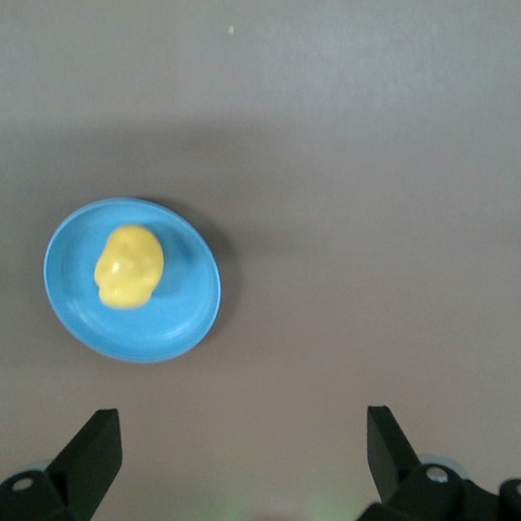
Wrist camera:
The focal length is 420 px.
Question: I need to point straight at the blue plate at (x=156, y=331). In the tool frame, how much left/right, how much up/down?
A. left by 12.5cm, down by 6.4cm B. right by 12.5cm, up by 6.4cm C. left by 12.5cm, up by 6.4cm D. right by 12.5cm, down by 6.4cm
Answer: A.

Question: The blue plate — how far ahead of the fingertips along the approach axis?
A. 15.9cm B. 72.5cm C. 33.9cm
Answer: C.

